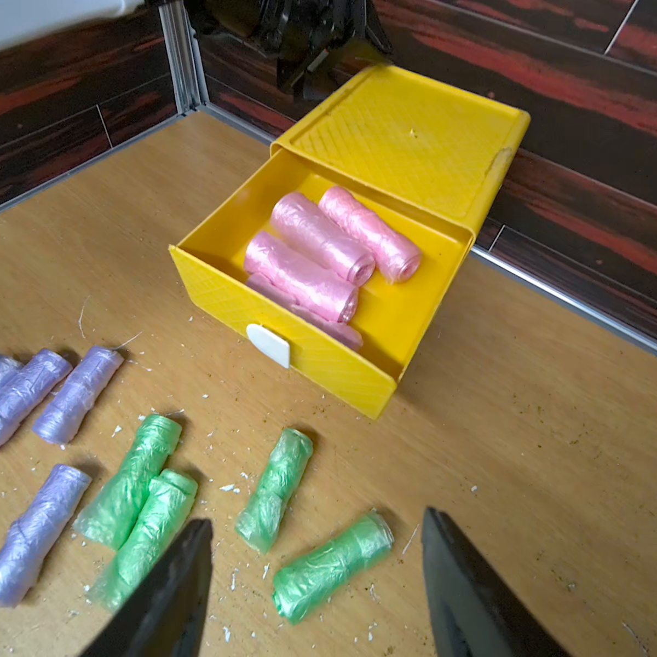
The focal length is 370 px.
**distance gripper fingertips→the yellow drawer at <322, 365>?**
Looks like 17.4cm.

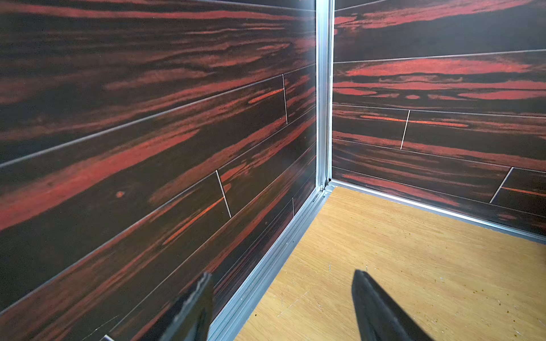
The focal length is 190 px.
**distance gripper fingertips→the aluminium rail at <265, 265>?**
Looks like 43.2cm.

